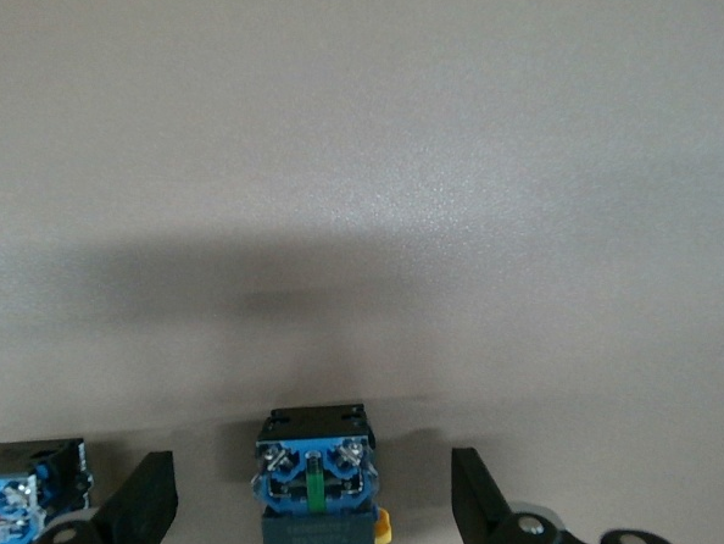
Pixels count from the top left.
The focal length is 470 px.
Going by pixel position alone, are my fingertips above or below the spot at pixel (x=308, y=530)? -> Above.
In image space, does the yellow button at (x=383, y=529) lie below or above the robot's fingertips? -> Below.
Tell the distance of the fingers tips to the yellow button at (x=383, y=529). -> Roughly 3.3 cm.
